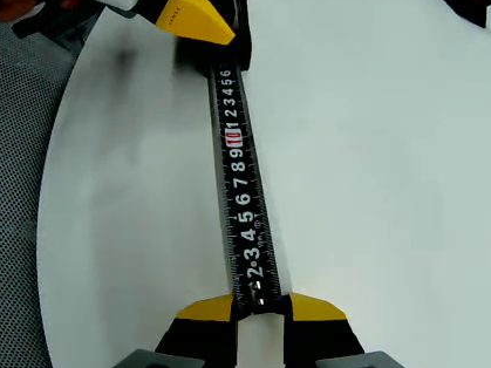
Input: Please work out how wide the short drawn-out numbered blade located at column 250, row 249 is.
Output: 2.2 centimetres
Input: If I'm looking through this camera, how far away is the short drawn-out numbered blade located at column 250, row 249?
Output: 11.5 centimetres
